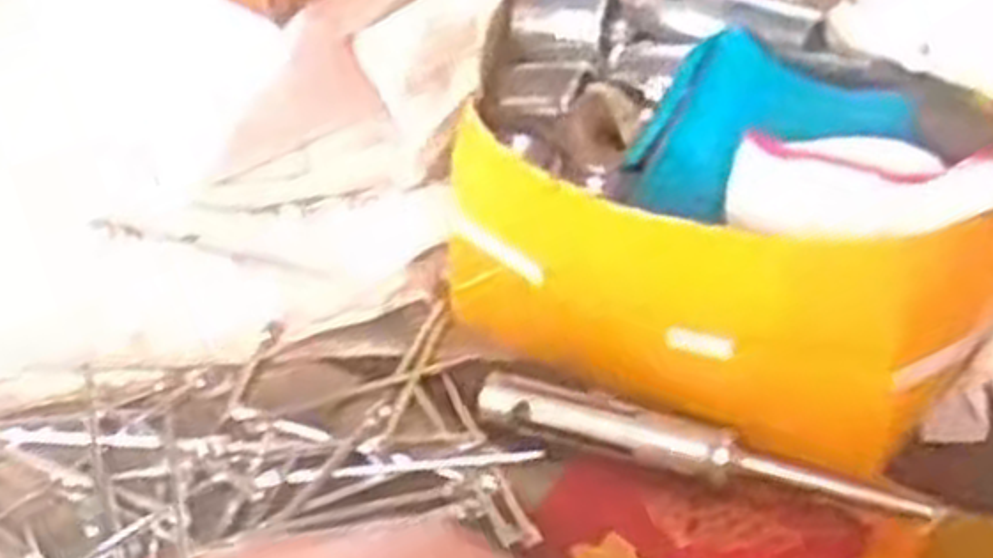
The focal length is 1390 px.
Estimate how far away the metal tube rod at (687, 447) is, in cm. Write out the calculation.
Edges: (476, 394), (950, 515)
Actual span ≈ 15.1 cm
Apparent span = √((950 - 476)² + (515 - 394)²) = 489 px
Distance from the camera = focal length · actual span / apparent span = 1390 · 15.1 / 489 = 42.9 cm
